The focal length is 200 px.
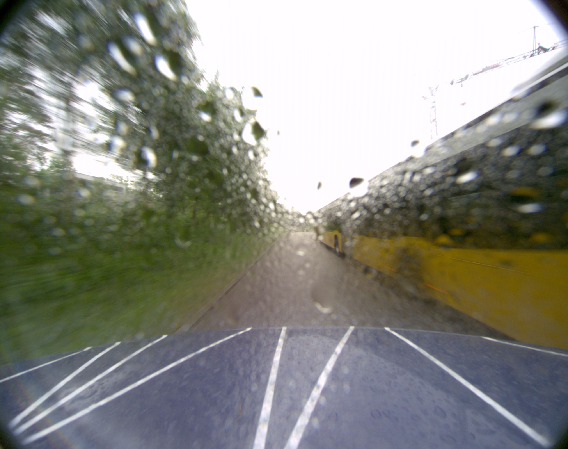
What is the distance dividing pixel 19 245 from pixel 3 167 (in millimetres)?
18530

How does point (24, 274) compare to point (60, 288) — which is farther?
point (24, 274)

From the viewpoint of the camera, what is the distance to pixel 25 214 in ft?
17.6

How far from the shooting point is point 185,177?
6613mm

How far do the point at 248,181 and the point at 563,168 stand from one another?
9.89 metres

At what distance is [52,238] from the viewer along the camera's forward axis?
556 centimetres

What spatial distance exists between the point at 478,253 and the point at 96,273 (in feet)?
20.9

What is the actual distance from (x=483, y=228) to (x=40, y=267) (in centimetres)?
829

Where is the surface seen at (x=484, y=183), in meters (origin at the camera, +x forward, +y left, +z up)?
(4.26, -4.26, 0.93)

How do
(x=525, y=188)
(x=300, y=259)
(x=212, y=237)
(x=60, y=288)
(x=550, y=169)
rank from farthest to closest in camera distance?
(x=212, y=237), (x=300, y=259), (x=60, y=288), (x=550, y=169), (x=525, y=188)

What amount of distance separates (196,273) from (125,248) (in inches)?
81.3

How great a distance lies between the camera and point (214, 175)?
5622 mm

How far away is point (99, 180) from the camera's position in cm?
2218

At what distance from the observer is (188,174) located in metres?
5.93

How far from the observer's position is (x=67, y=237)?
16.9 feet

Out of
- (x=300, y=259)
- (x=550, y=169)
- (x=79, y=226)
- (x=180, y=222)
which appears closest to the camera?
(x=550, y=169)

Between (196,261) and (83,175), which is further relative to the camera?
(83,175)

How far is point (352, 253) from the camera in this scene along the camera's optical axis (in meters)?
7.11

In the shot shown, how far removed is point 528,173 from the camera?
175 centimetres

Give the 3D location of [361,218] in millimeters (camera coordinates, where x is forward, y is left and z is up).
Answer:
(6198, -2360, 247)

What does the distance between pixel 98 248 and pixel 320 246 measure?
11985mm

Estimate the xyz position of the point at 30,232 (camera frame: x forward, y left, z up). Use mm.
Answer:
(5574, 7111, -165)
